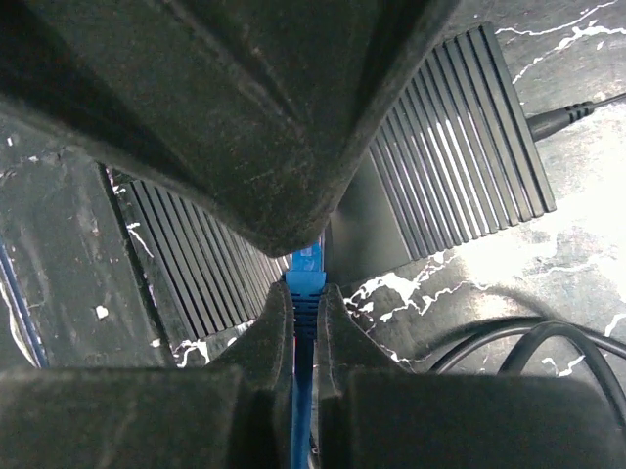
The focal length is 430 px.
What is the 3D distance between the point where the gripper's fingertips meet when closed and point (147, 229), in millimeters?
79

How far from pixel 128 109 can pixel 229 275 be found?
0.427 ft

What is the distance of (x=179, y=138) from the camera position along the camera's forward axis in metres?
0.07

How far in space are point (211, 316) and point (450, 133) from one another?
0.407 ft

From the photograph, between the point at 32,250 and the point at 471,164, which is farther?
the point at 32,250

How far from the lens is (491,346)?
172 millimetres

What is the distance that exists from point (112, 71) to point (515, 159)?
0.14 m

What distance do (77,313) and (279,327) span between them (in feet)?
0.48

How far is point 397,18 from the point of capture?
51 mm

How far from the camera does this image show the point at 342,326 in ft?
0.34

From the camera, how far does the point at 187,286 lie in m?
0.19

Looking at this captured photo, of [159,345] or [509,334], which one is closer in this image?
[509,334]

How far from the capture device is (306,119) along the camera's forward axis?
0.06 metres

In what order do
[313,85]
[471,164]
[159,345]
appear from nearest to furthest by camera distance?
1. [313,85]
2. [471,164]
3. [159,345]

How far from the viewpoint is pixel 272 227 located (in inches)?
3.29

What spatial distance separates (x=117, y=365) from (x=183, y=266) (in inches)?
2.45

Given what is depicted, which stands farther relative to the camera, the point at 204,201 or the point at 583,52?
the point at 583,52

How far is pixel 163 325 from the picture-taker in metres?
0.19

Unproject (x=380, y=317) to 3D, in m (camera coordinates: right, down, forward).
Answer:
(0.029, 0.035, 0.178)

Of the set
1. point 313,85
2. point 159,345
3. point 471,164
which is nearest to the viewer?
point 313,85

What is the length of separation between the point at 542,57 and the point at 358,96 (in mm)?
134

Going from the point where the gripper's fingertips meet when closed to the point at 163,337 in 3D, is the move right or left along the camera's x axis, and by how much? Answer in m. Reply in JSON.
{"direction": "left", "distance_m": 0.062}

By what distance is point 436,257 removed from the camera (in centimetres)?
17.2

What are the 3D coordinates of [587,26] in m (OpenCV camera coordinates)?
(0.100, -0.076, 0.154)

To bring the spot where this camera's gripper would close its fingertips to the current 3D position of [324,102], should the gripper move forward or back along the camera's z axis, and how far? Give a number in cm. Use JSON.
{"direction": "back", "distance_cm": 8.8}

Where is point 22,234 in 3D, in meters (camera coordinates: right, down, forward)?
(-0.138, 0.000, 0.200)

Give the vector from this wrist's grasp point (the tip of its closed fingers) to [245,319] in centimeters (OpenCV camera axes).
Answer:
(-2.2, 1.8, 3.7)
